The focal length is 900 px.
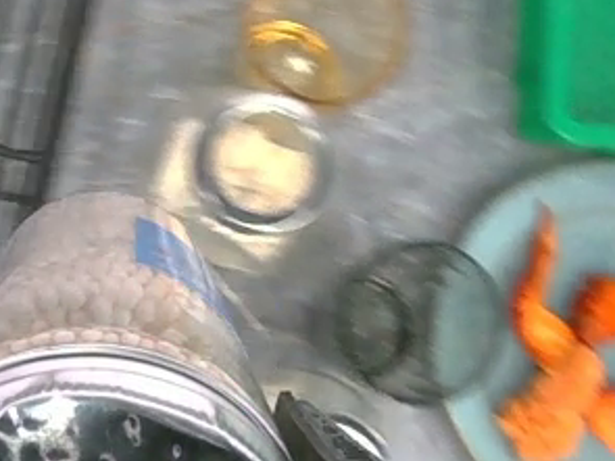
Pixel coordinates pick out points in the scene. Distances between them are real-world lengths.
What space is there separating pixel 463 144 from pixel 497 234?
0.062 meters

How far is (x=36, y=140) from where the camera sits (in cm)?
51.3

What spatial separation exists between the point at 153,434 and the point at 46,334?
0.98 inches

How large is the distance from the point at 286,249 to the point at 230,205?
5.9cm

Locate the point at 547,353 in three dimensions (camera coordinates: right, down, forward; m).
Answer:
(0.132, 0.072, 0.549)

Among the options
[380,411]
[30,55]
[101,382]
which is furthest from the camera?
[380,411]

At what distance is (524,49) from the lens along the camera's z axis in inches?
23.14

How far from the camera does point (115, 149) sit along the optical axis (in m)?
0.527

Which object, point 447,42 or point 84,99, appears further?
point 447,42

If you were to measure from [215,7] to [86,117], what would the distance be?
0.344 feet

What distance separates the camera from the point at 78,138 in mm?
522

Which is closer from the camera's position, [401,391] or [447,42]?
[401,391]

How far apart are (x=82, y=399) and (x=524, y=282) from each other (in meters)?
0.485

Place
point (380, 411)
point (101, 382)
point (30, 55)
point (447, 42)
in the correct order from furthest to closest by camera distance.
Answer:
1. point (447, 42)
2. point (380, 411)
3. point (30, 55)
4. point (101, 382)

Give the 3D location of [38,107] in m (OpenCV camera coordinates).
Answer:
(-0.158, -0.073, 0.516)

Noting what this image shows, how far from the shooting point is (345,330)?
0.549 m

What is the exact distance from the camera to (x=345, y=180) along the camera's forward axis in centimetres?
56.5

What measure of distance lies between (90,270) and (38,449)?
4.9cm

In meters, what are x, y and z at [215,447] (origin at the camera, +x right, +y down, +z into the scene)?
(-0.010, 0.024, 0.100)

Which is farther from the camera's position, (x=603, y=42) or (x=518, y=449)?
(x=603, y=42)

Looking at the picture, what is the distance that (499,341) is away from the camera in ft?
1.847

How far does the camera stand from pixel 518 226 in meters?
0.572

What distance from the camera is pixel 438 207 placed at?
1.903 feet
